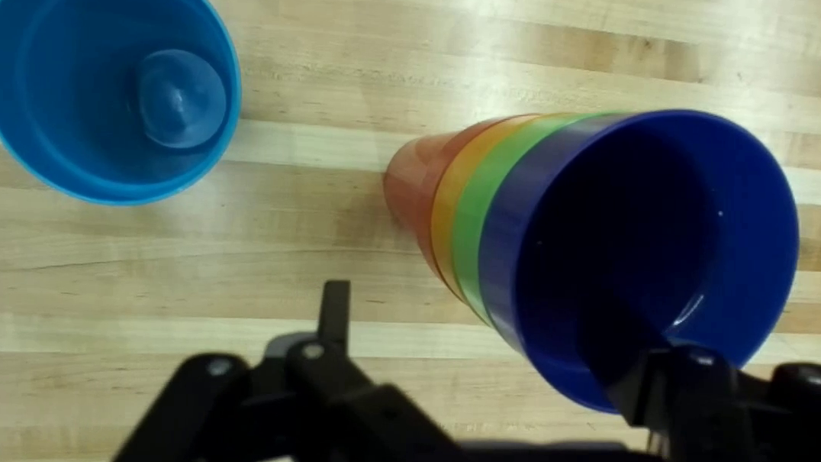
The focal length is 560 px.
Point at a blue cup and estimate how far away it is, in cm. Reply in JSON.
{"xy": [642, 214], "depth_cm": 21.5}
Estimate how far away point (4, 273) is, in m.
0.348
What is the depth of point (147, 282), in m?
0.364
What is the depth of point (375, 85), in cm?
36.1
